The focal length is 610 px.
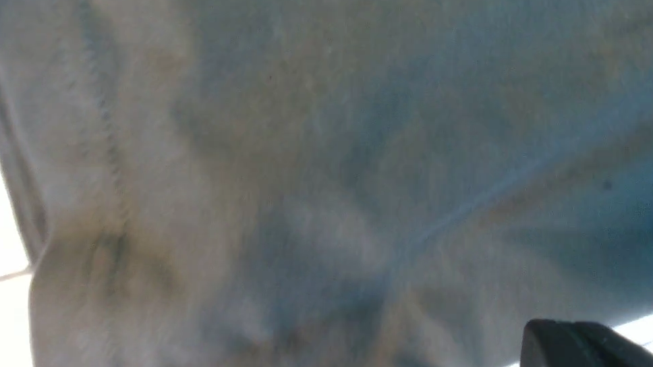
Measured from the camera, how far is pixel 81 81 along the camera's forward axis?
145 mm

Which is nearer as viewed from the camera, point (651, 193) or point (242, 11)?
point (242, 11)

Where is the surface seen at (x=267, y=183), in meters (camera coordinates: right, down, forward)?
(-0.015, 0.000, 0.158)

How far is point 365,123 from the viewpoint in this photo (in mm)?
161

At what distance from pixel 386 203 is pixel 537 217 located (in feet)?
0.150

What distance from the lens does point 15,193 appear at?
15.3 centimetres

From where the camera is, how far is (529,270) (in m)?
0.176

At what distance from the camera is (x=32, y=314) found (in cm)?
15.3

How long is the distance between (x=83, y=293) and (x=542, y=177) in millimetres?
127

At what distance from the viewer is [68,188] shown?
15.1 centimetres

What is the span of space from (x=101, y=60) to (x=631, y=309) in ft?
0.544

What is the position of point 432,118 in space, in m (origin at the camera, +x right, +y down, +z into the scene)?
(0.029, -0.018, 0.165)

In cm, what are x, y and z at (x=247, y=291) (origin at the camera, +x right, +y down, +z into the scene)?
(-2.1, 2.9, 16.2)

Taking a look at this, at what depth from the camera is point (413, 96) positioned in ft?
0.533

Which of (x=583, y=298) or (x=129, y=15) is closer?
(x=129, y=15)

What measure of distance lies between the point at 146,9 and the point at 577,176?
123mm

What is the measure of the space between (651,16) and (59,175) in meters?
0.161

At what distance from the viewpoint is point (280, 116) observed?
15.7 centimetres

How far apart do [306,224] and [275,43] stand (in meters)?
0.047

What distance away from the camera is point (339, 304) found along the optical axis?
17.1 centimetres
